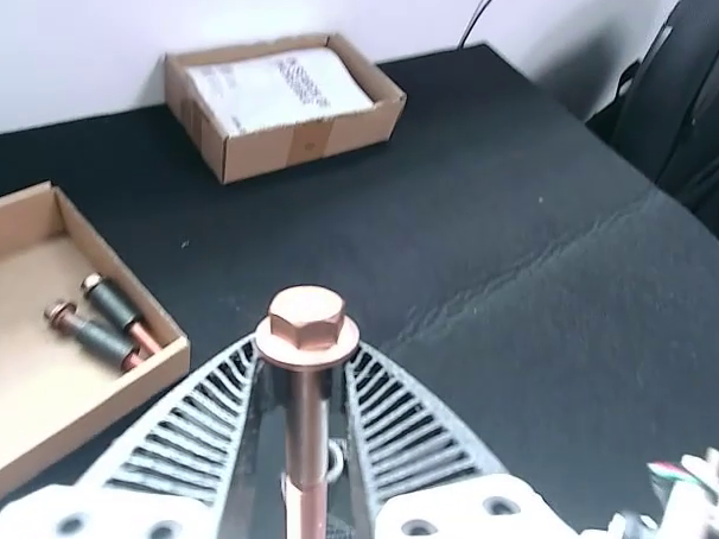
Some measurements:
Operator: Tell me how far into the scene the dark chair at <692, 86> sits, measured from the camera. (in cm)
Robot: 77.6 centimetres
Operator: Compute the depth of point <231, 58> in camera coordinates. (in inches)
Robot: 19.0 inches
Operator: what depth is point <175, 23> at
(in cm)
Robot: 44.5 centimetres
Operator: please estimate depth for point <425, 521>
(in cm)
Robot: 7.4 centimetres
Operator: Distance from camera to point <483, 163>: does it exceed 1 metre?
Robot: no
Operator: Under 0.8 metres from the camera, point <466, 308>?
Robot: yes
